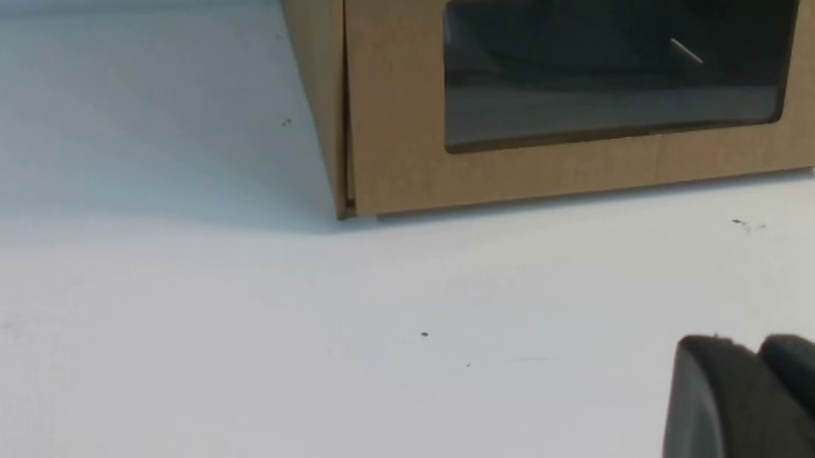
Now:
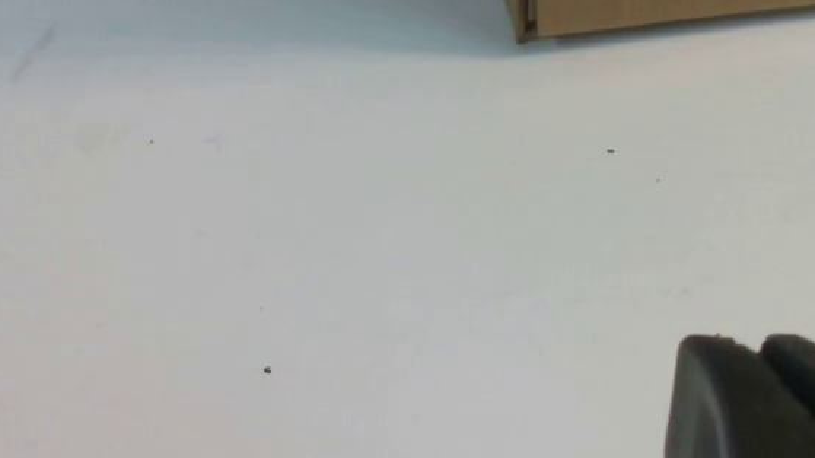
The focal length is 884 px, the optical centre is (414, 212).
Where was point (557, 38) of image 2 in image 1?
[377, 216]
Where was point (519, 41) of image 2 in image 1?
[340, 217]
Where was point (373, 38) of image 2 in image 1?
[194, 211]
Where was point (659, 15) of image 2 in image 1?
[471, 197]
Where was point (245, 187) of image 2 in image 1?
[41, 378]
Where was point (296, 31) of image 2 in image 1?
[113, 202]
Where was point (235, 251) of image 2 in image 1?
[22, 454]
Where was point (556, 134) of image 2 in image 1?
[371, 316]
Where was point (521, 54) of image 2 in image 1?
[342, 231]
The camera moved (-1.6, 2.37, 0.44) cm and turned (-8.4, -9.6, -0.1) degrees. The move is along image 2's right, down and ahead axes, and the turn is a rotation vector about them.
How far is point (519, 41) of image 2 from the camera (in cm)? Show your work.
Same point in image 1: (340, 217)
Lens distortion: small
Corrected for the turn = (340, 217) rotated by (8.4, 9.6, 0.1) degrees = (489, 86)
Parallax in y = 86 - 41 = 45 px
Pixels from centre = 86 - 212 = -126 px
Depth = (focal length × move down - pixels from centre × move ahead) / parallax = (884 × 2.37 - (-126) × 0.44) / 45 = (2095.08 - (-55.44)) / 45 = 2150.52 / 45 = 47.8 cm
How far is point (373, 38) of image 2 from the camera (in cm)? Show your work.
Same point in image 1: (194, 211)
Lens distortion: small
Corrected for the turn = (194, 211) rotated by (8.4, 9.6, 0.1) degrees = (345, 82)
Parallax in y = 82 - 38 = 44 px
Pixels from centre = 82 - 212 = -130 px
Depth = (focal length × move down - pixels from centre × move ahead) / parallax = (884 × 2.37 - (-130) × 0.44) / 44 = (2095.08 - (-57.2)) / 44 = 2152.28 / 44 = 48.9 cm
